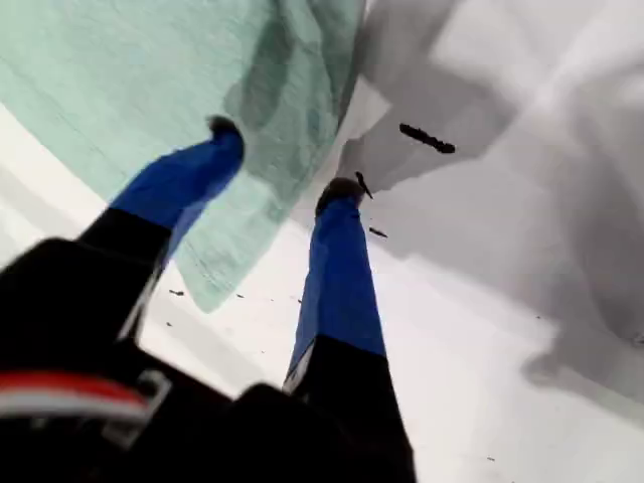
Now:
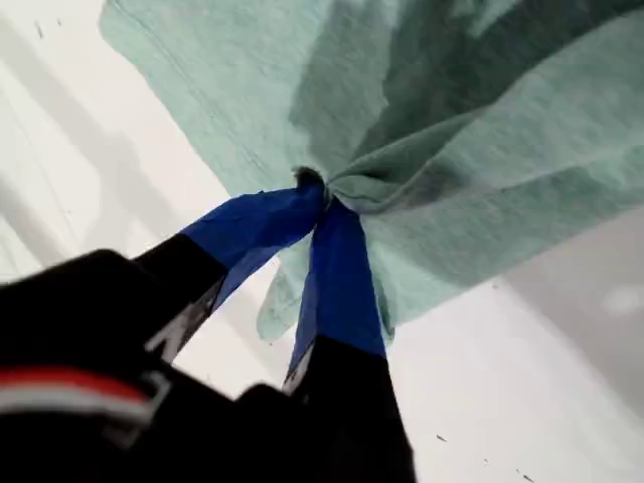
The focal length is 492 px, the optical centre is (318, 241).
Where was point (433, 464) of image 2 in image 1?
[271, 346]
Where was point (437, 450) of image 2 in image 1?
[264, 327]
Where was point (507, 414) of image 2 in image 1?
[280, 253]
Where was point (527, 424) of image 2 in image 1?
[296, 255]
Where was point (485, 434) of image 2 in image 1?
[280, 287]
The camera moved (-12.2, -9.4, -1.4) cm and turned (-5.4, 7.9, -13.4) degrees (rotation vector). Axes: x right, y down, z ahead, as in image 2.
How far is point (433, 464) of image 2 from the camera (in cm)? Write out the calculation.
In image 1: (271, 346)
Lens distortion: small
With the camera's turn undone = (271, 346) rotated by (5.4, -7.9, 13.4) degrees = (185, 279)
Parallax in x = 185 - 433 = -248 px
Pixels from centre = 185 - 318 = -133 px
Depth = (focal length * move right - pixels from centre * move ahead) / parallax = (492 * (-12.2) - (-133) * (-1.4)) / (-248) = (-6002.4 - 186.2) / (-248) = -6188.6 / (-248) = 25.0 cm
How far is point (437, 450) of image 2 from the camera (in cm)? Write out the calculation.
In image 1: (264, 327)
Lens distortion: small
With the camera's turn undone = (264, 327) rotated by (5.4, -7.9, 13.4) degrees = (182, 259)
Parallax in x = 182 - 437 = -255 px
Pixels from centre = 182 - 318 = -136 px
Depth = (focal length * move right - pixels from centre * move ahead) / parallax = (492 * (-12.2) - (-136) * (-1.4)) / (-255) = (-6002.4 - 190.4) / (-255) = -6192.8 / (-255) = 24.3 cm
